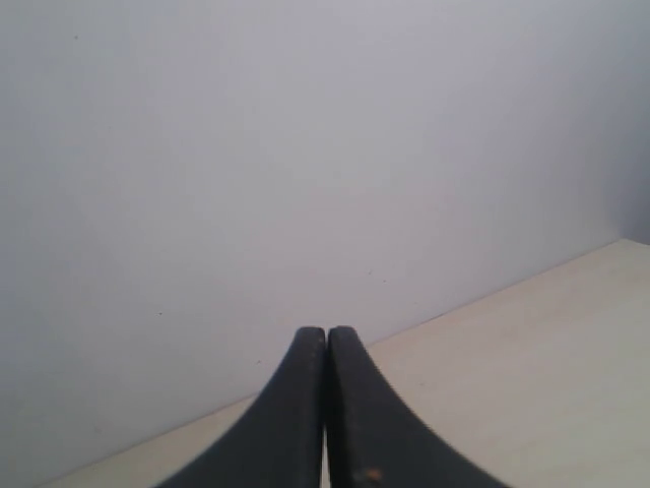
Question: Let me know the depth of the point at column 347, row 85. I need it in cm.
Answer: Roughly 58.3 cm.

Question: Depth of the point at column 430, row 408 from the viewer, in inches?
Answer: Close to 19.9 in.

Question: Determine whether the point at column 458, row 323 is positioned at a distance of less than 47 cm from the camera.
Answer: No.

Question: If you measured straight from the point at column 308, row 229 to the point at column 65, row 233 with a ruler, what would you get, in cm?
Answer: They're about 28.9 cm apart.

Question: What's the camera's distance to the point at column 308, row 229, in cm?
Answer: The depth is 62.8 cm.

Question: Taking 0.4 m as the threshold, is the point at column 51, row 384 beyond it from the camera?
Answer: Yes.

